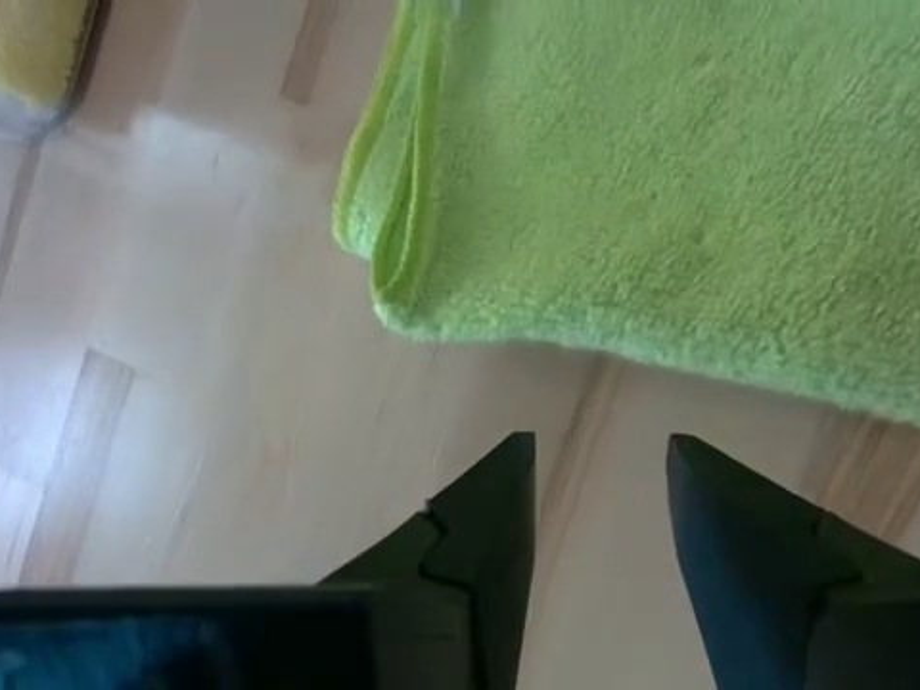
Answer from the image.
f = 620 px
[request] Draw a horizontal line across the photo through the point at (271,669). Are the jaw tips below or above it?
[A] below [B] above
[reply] B
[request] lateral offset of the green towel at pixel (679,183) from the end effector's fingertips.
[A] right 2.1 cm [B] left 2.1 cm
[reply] A
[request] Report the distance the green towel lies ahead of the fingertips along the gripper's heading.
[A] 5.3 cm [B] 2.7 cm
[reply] A
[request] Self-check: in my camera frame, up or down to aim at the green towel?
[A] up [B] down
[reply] A
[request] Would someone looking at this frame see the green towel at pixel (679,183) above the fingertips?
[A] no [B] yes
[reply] B
